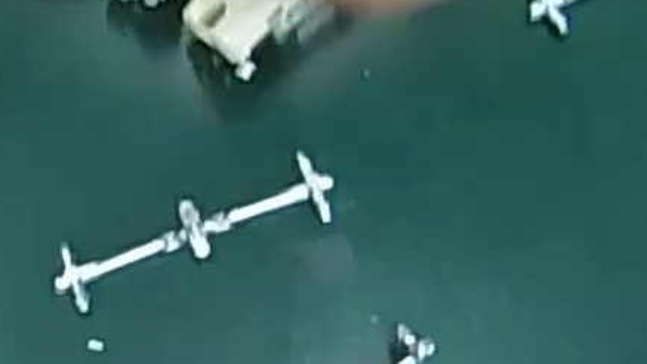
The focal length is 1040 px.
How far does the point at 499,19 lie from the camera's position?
11.32 inches

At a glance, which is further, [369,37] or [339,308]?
[369,37]

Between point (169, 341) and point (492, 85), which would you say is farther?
point (492, 85)

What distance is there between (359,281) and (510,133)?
2.20 inches

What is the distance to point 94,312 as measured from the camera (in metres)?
0.252

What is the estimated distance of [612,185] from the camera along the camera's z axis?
0.876ft

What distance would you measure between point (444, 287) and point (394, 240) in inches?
0.66

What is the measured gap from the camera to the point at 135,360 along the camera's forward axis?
0.250 meters

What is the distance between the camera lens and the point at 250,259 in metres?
0.260

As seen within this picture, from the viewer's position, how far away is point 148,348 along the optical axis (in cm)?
25.1

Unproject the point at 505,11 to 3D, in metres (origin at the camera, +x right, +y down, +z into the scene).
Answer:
(0.049, -0.047, 0.288)

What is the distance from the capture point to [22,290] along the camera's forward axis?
252 mm

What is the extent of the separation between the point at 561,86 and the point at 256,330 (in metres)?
0.103

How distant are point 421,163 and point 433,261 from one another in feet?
0.085

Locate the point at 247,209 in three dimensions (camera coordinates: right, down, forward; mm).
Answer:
(-19, 7, 262)

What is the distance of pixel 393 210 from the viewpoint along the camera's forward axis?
26.5 cm

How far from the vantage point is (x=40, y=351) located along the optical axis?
24.8 centimetres

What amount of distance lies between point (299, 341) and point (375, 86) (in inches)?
2.79

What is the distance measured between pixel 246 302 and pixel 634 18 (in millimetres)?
130

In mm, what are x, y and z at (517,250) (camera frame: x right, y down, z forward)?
(47, 17, 261)

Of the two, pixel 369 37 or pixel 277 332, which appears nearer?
pixel 277 332
